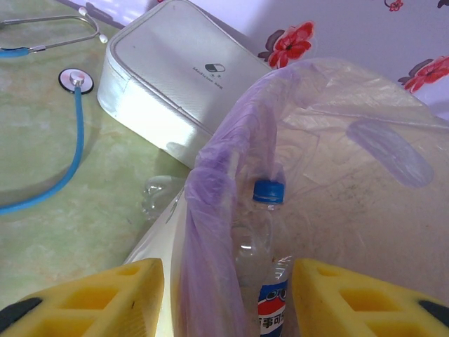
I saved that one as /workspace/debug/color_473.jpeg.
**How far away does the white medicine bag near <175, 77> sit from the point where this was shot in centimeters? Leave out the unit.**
38.0

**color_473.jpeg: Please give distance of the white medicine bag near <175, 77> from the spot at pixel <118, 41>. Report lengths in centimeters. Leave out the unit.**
8.5

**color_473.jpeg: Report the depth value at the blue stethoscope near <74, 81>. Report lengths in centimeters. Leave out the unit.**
39.3

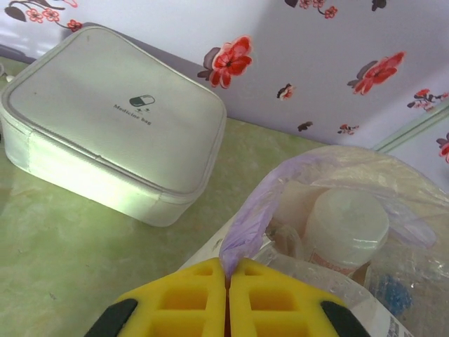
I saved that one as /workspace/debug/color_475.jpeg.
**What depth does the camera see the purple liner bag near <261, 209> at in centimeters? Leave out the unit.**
10.9

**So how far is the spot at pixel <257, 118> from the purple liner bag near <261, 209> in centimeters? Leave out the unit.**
57.2

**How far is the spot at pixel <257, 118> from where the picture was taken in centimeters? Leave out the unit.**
66.1

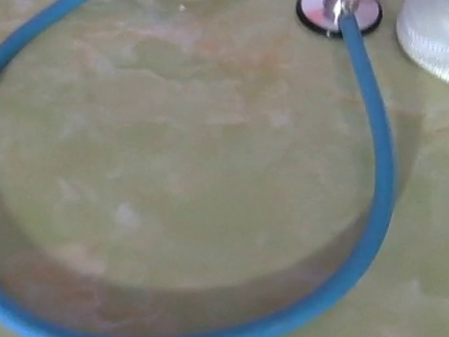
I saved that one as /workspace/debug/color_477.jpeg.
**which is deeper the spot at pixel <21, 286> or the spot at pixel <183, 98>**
spot at pixel <183, 98>

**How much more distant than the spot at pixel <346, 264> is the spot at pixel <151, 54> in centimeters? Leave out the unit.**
7.5

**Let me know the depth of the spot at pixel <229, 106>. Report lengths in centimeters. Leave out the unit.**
25.2

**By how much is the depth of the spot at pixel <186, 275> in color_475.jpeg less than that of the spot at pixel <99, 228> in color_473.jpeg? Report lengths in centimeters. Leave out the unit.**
25.6

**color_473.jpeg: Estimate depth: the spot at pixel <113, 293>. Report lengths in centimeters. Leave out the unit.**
7.0

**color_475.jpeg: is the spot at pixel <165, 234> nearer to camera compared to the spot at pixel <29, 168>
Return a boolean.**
False

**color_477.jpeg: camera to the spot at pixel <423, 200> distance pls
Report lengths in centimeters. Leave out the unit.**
22.4

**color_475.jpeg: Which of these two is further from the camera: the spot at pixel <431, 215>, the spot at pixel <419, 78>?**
spot at pixel <419, 78>

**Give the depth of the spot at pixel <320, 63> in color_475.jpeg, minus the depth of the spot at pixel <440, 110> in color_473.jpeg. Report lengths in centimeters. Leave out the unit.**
-16.6

